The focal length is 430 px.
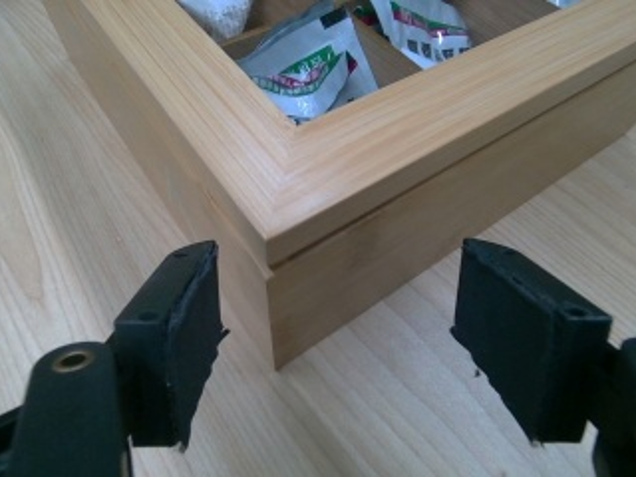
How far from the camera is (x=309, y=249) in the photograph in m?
0.103

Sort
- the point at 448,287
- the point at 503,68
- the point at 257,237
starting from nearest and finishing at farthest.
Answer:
the point at 257,237 → the point at 503,68 → the point at 448,287

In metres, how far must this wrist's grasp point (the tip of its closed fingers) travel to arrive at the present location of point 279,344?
0.043

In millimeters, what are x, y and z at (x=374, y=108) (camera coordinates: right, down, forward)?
(14, -33, 110)

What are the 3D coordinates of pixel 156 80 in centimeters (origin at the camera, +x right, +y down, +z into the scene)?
(-4.2, -4.1, 11.0)

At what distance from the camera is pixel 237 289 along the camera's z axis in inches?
5.47

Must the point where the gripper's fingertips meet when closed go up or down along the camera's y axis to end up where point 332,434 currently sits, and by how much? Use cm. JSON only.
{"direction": "down", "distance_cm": 6.2}

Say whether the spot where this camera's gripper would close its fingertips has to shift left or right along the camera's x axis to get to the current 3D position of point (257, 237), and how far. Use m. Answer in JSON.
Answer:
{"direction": "left", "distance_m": 0.017}

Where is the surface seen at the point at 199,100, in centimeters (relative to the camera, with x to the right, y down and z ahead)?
(-3.0, -3.5, 10.7)

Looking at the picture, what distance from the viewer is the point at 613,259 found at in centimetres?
19.6

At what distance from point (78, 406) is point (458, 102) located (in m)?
0.106

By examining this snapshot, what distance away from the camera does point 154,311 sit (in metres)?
0.067

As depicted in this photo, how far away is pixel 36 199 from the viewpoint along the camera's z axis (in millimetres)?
196

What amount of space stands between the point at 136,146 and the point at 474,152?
13.8 centimetres

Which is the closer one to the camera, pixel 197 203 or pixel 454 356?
pixel 197 203

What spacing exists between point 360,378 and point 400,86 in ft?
0.340

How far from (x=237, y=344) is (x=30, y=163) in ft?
0.466

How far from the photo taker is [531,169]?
17.2 cm

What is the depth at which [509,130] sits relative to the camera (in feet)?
0.404

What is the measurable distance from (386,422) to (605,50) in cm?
13.7

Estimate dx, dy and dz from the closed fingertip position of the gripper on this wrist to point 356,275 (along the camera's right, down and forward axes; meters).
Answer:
(0.008, 0.005, 0.024)

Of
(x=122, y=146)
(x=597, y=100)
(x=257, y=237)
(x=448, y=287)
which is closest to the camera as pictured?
(x=257, y=237)

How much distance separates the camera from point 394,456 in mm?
148

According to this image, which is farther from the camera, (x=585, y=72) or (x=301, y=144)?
(x=585, y=72)

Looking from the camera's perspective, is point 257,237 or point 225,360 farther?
point 225,360

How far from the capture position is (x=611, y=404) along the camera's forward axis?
65 mm

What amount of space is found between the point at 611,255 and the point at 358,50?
0.146 metres
